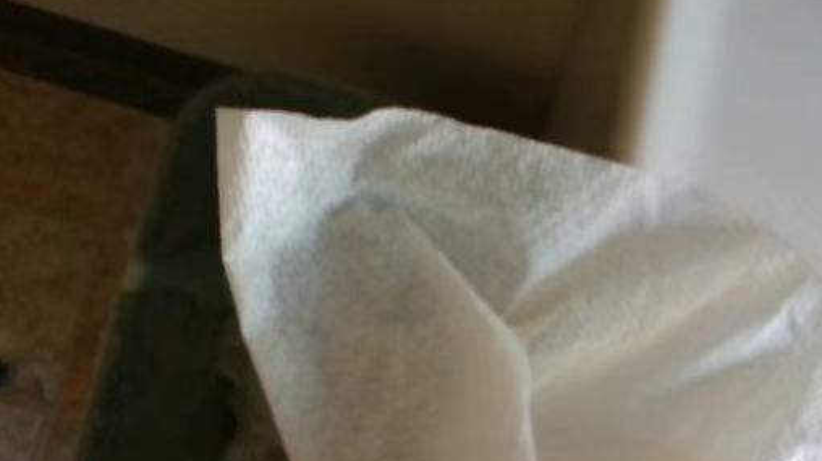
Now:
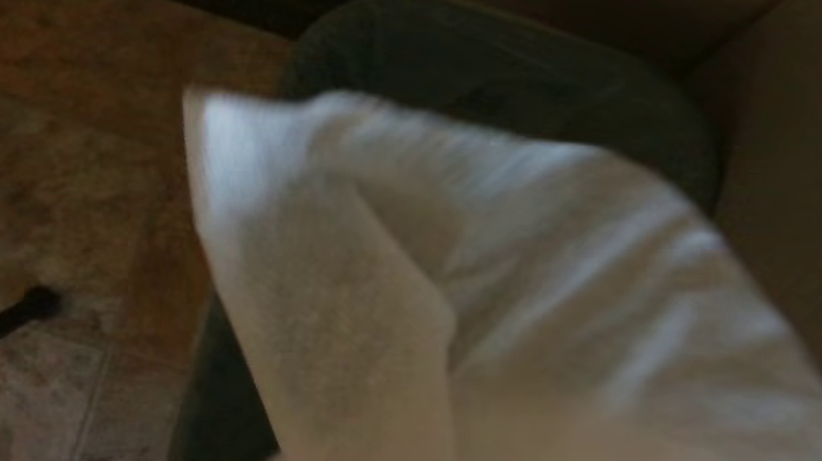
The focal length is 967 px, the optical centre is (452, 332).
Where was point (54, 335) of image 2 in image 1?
[0, 402]
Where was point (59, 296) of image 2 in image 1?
[6, 366]
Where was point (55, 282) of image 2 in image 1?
[4, 353]
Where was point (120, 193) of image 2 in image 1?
[64, 271]
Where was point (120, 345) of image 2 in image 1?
[61, 409]
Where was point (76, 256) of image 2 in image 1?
[23, 329]
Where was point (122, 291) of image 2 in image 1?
[63, 360]
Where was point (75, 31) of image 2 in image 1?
[26, 132]
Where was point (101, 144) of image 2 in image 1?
[47, 229]
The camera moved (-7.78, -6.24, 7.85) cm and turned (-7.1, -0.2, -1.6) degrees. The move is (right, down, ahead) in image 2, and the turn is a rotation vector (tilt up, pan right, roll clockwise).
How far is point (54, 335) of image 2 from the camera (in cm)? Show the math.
Same point in image 1: (0, 402)
Lens distortion: small
Corrected for the turn = (0, 402) rotated by (7.1, 0.2, 1.6) degrees = (4, 269)
Shift in y = 269 − 335 = -66 px
Pixels from centre = 269 − 332 = -63 px
Depth = (focal length × move down − pixels from centre × move ahead) / shift = (967 × (-6.24) − (-63) × 7.85) / (-66) = (-6034.08 − (-494.55)) / (-66) = -5539.53 / (-66) = 83.9 cm
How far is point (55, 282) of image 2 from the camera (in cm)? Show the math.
Same point in image 1: (4, 353)
Lens distortion: small
Corrected for the turn = (4, 353) rotated by (7.1, 0.2, 1.6) degrees = (7, 220)
Shift in y = 220 − 282 = -62 px
Pixels from centre = 220 − 332 = -112 px
Depth = (focal length × move down − pixels from centre × move ahead) / shift = (967 × (-6.24) − (-112) × 7.85) / (-62) = (-6034.08 − (-879.2)) / (-62) = -5154.88 / (-62) = 83.1 cm
